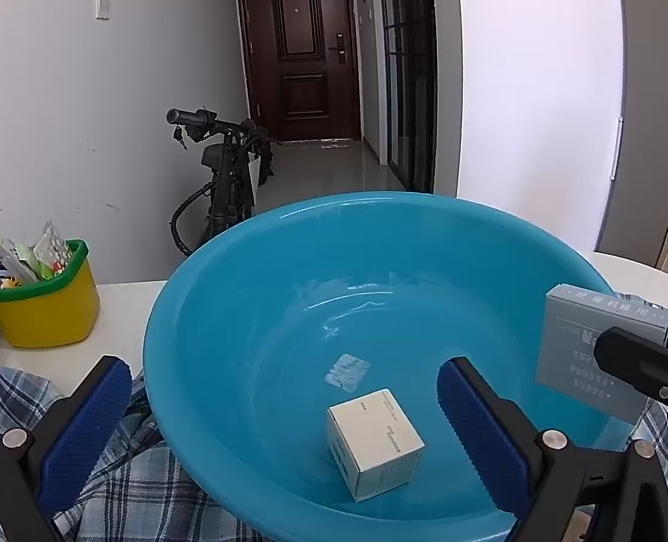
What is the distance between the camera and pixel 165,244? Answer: 147.1 cm.
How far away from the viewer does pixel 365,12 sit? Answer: 285.5 cm.
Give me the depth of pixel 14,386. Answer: 22.9 cm.
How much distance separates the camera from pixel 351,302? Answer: 37.7 cm.
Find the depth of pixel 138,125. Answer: 117.9 cm.
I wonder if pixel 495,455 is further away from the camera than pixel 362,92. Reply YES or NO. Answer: NO.
